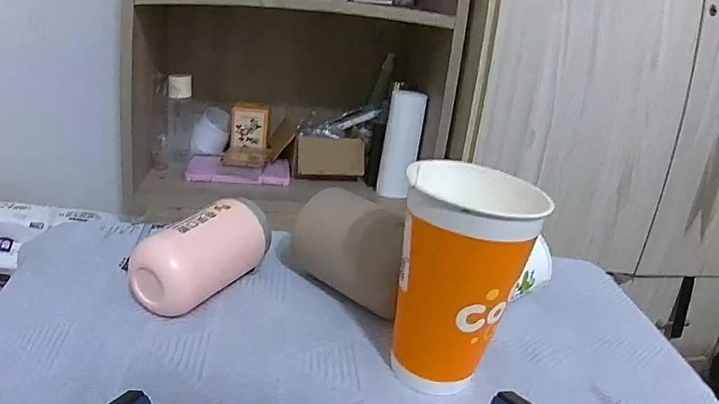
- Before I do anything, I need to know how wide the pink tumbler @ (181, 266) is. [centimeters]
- The estimated width of the pink tumbler @ (181, 266) is 5.9cm.
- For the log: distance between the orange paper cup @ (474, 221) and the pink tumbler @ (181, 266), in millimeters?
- Measured point to point, the orange paper cup @ (474, 221) and the pink tumbler @ (181, 266) are 195mm apart.
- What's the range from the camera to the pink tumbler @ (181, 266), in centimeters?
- From the lens, the pink tumbler @ (181, 266) is about 35.0cm away.
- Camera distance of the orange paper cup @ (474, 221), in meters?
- The z-distance from the camera to the orange paper cup @ (474, 221) is 0.262m.
